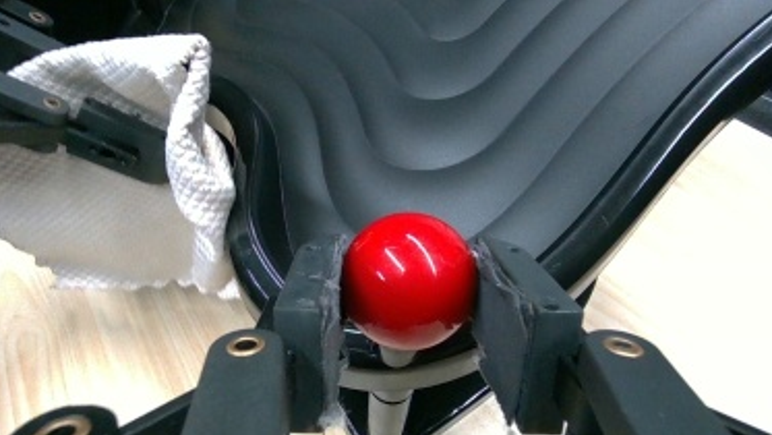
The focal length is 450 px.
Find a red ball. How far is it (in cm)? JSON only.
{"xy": [408, 262], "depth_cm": 9.0}
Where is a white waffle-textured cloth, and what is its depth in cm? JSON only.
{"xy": [123, 233], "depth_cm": 20.0}
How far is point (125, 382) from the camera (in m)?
0.231
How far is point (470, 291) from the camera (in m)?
0.095
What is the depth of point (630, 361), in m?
0.065
